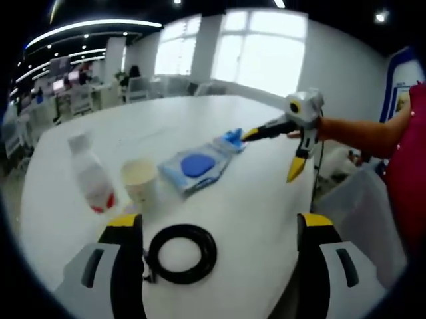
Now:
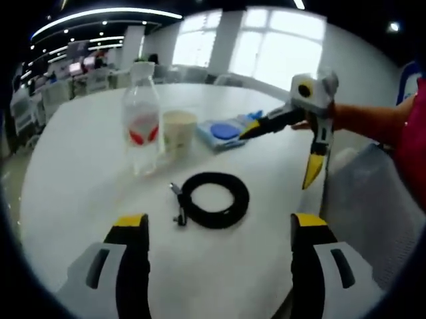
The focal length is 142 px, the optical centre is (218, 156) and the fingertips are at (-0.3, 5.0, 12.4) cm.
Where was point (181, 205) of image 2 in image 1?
[149, 265]
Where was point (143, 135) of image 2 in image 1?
[100, 205]
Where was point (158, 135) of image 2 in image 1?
[117, 197]
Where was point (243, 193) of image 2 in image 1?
[210, 246]
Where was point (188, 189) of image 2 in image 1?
[154, 249]
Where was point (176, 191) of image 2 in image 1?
[143, 253]
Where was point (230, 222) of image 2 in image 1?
[199, 278]
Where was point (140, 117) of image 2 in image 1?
[92, 192]
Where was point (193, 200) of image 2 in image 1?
[160, 260]
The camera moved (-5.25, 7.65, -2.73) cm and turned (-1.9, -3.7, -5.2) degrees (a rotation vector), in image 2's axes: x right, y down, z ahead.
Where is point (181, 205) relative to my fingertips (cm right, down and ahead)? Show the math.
Same point in image 1: (149, 265)
Lens distortion: too large to triangulate
Depth ≈ 17.4 cm
Right of the camera ≈ -5.0 cm
Down from the camera ≈ 6.4 cm
Offset = (right, down, depth) − fingertips = (-5.0, 6.4, 17.4) − (-0.3, 5.0, 12.4) = (-4.7, 1.4, 5.0) cm
Is that point where the fingertips would close? no
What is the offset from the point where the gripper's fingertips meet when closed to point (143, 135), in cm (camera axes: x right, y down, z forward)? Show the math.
Same point in image 1: (100, 205)
Lens distortion: too large to triangulate
Depth ≈ 17.2 cm
Right of the camera ≈ -10.3 cm
Down from the camera ≈ -2.9 cm
Offset = (right, down, depth) − fingertips = (-10.3, -2.9, 17.2) − (-0.3, 5.0, 12.4) = (-10.0, -7.9, 4.8) cm
Is that point where the fingertips would close? no
